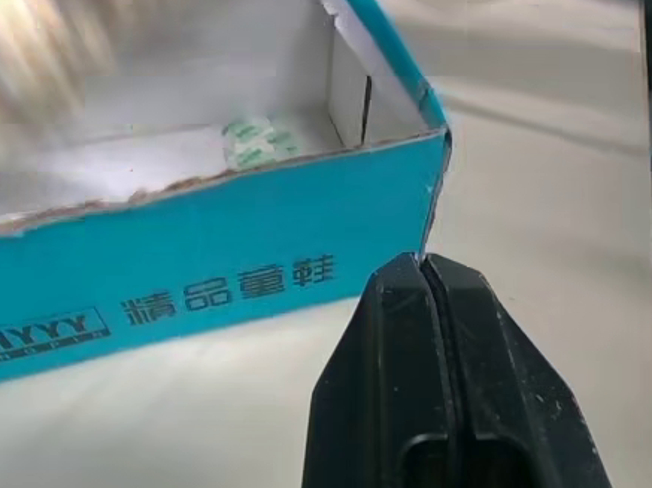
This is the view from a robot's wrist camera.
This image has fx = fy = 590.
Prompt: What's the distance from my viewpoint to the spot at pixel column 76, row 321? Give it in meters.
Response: Approximately 0.21 meters.

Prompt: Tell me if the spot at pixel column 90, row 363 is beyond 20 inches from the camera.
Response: No

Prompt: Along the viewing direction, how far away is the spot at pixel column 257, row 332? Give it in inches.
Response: It's 9 inches away.

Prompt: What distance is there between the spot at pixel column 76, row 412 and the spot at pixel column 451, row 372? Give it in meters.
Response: Somewhere around 0.19 meters.

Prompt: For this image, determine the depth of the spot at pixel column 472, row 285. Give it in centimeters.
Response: Estimated at 8 centimeters.

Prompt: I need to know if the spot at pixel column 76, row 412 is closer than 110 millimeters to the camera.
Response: No

